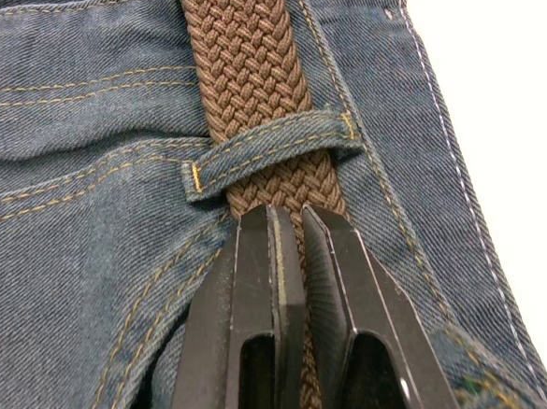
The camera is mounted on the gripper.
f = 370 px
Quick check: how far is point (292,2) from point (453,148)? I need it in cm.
7.1 cm.

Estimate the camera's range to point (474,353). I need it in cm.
7.7 cm.

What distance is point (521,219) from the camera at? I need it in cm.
11.0 cm.

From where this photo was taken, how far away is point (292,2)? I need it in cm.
12.3 cm.

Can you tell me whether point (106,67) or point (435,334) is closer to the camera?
Point (435,334).

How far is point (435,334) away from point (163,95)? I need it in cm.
10.1 cm.

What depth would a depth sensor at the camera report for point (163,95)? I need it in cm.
11.7 cm.

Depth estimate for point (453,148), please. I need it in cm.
11.4 cm.

